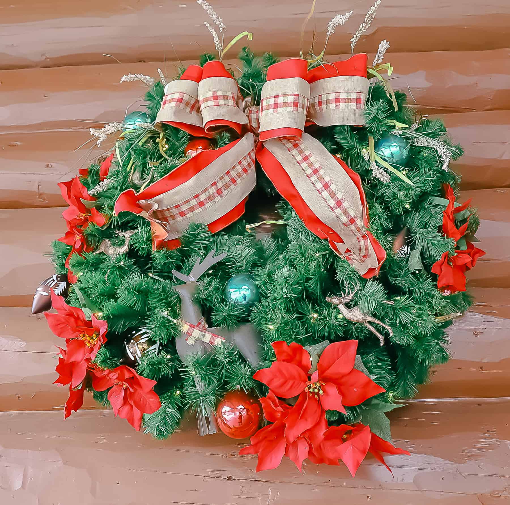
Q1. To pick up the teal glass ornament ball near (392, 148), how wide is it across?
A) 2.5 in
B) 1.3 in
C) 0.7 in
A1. A) 2.5 in

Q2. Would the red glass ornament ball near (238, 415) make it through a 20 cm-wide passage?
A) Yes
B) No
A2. A) Yes

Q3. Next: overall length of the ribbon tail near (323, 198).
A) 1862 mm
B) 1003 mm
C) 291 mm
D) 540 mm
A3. C) 291 mm

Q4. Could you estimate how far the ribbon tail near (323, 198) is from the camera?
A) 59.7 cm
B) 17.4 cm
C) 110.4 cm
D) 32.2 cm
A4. C) 110.4 cm

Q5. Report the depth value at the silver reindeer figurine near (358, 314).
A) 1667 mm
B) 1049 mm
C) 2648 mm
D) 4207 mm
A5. B) 1049 mm

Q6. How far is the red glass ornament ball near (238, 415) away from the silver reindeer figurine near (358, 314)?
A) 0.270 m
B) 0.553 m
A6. A) 0.270 m

